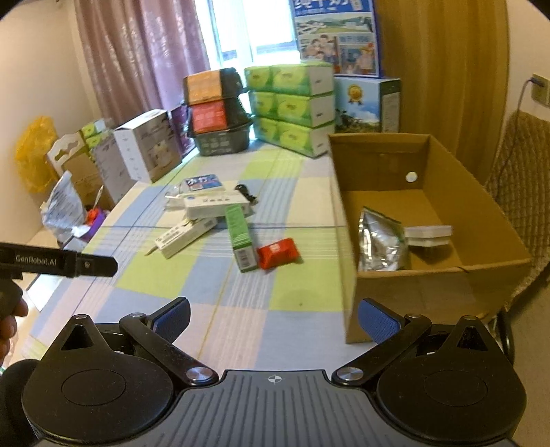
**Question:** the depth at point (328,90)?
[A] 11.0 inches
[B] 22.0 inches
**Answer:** [B]

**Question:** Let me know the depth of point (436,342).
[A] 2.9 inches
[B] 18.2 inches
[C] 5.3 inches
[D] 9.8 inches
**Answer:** [A]

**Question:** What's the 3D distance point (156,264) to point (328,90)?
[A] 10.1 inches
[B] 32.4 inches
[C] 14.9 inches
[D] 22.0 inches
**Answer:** [D]

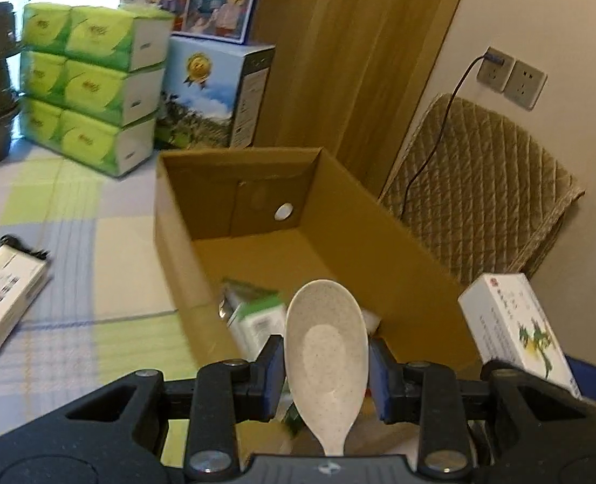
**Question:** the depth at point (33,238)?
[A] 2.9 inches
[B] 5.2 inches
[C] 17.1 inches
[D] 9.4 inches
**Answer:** [C]

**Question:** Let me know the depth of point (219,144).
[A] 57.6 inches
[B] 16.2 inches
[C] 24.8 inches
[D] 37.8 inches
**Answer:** [C]

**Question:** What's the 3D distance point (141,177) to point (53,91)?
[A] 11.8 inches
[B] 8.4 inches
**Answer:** [B]

